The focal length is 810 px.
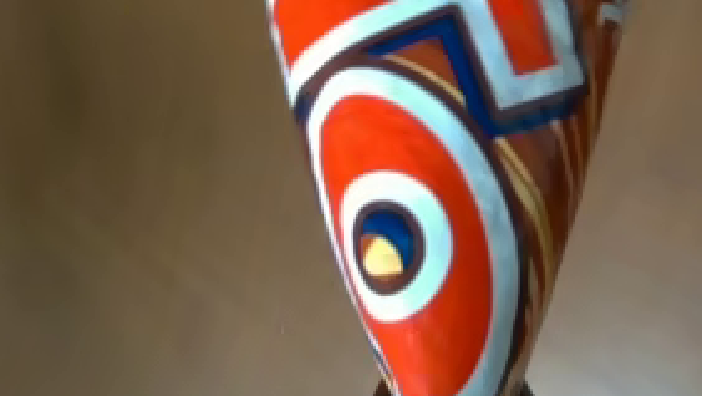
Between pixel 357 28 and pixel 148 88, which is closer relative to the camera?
pixel 357 28

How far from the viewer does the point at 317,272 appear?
30.5 centimetres

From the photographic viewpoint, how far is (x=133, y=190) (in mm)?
365

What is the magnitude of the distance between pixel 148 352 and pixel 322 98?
30.5 centimetres

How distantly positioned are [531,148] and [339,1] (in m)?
0.021

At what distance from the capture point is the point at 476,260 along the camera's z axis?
0.220 feet

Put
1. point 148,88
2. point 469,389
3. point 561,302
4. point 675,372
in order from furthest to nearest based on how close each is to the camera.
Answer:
1. point 148,88
2. point 561,302
3. point 675,372
4. point 469,389

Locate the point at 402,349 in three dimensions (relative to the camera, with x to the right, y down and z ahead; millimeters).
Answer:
(5, 13, 69)

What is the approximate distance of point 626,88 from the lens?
9.38 inches

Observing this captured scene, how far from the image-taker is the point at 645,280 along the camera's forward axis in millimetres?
234

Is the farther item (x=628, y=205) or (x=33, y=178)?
(x=33, y=178)

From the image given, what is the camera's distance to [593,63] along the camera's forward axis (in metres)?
0.071

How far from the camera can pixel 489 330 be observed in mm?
67

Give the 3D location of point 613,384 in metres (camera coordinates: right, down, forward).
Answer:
(0.079, 0.056, 0.239)

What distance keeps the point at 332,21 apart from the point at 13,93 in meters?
0.386

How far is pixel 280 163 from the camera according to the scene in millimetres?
317

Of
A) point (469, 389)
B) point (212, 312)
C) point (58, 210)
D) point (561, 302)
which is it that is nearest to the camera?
point (469, 389)

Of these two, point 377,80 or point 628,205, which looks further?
point 628,205

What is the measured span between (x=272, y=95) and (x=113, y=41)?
0.100 m

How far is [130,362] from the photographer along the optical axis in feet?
1.192

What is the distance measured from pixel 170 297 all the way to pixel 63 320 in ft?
0.229

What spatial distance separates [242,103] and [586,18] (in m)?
0.268

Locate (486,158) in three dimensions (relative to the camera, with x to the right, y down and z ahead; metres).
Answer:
(0.012, -0.003, 0.067)
